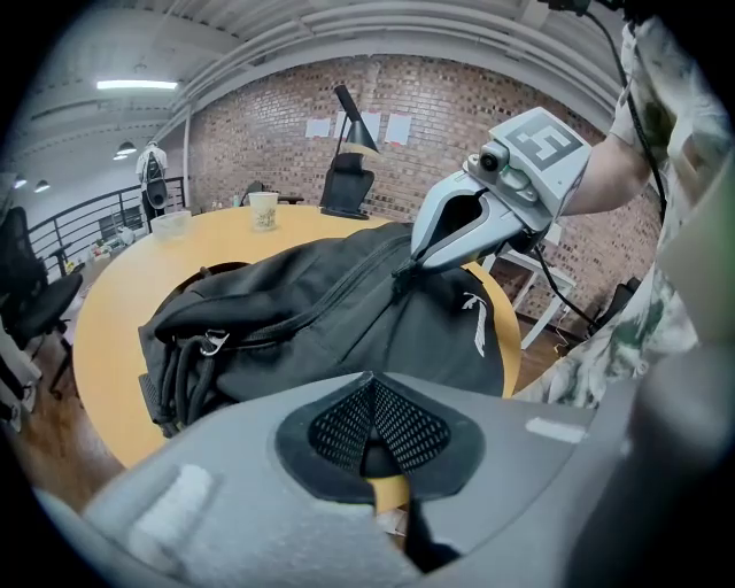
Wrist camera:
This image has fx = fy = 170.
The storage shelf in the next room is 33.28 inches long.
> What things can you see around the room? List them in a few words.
Bag, table, cup, chairs, brick wall, papers, lights
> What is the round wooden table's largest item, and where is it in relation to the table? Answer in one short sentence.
A black bag is on the table.
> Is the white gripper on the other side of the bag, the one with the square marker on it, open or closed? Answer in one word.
Closed
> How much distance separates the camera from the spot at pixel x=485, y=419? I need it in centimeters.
4.7 centimeters
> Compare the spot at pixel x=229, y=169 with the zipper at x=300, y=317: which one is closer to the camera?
The zipper at x=300, y=317
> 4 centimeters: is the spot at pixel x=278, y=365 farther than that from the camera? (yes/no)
Yes
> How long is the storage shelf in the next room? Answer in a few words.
33.28 inches
